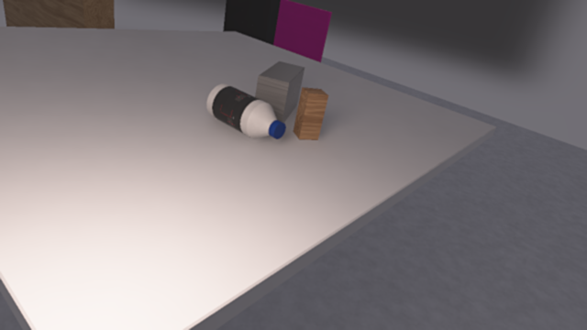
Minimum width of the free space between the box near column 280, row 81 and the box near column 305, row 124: 3 centimetres
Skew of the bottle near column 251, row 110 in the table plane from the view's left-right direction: 40°
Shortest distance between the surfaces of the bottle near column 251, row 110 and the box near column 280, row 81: 2 centimetres
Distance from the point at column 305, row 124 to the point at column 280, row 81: 9 centimetres
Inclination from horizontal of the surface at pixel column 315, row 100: 90°
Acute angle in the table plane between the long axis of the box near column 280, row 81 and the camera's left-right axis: 78°
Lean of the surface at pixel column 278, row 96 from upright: 0°
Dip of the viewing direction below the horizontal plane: 27°
